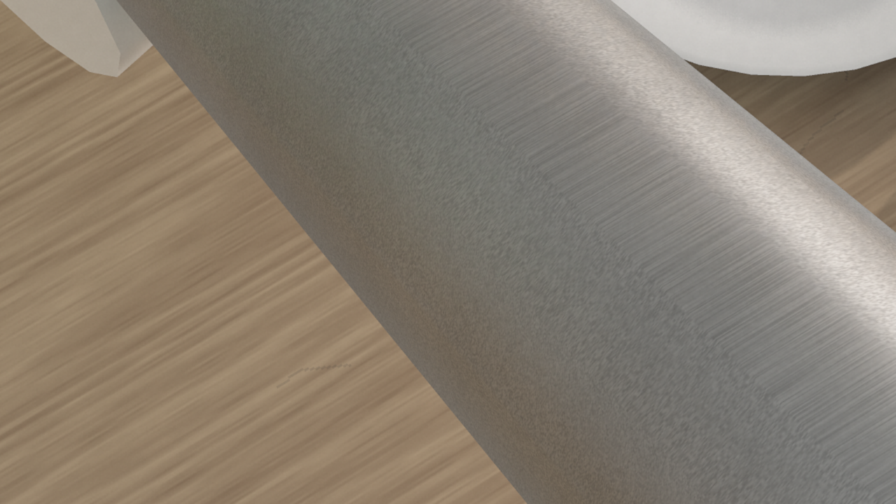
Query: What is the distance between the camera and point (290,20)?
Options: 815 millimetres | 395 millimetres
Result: 395 millimetres
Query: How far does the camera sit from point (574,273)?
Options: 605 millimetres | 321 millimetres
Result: 321 millimetres
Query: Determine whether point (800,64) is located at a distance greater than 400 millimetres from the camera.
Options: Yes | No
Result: Yes
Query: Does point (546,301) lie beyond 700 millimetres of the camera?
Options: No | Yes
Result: No
